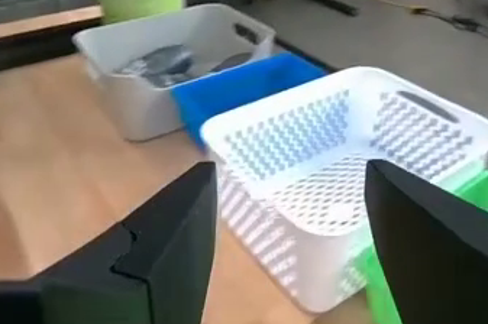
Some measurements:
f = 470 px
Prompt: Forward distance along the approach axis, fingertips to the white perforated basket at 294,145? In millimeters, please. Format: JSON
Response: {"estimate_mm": 289}

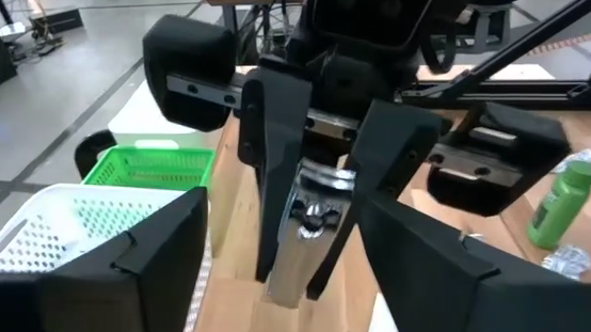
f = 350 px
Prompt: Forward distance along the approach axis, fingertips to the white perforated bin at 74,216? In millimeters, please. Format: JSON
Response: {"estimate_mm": 241}

